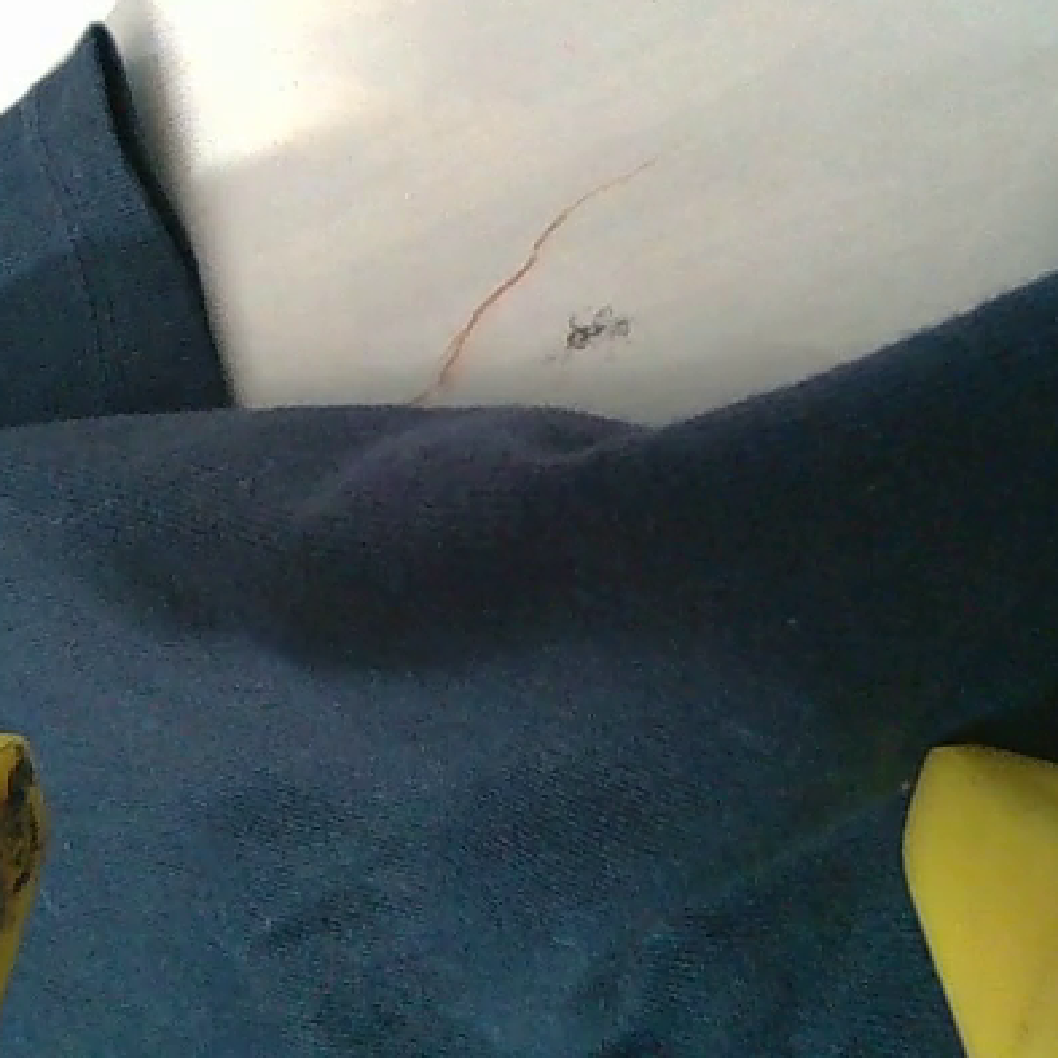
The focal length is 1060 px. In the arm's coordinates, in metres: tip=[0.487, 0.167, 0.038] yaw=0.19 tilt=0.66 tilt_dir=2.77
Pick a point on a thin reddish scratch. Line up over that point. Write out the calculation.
Thin reddish scratch: pixel (484, 310)
Going straight down, the gripper lands at: (526, 756)
Gap right in the image ≈ -0.014 m
Gap up in the image ≈ 0.041 m
Image right, in the arm's axes = (cos(yaw), sin(yaw)) = (cos(0.19), sin(0.19)) = (0.982, 0.189)
Image up, in the arm's axes = (-sin(yaw), cos(yaw)) = (-0.189, 0.982)
Move = gap right × image right + gap up × image up = -0.014 × (0.982, 0.189) + 0.041 × (-0.189, 0.982) = (-0.021, 0.038) m
Target = tip + move = (0.487, 0.167) + (-0.021, 0.038) = (0.466, 0.205) m
Length of the move = √((-0.021)² + 0.038²) = 0.043 m
Lined up before the move (within 0.02 m)? 0.043 ≥ 0.02, so no
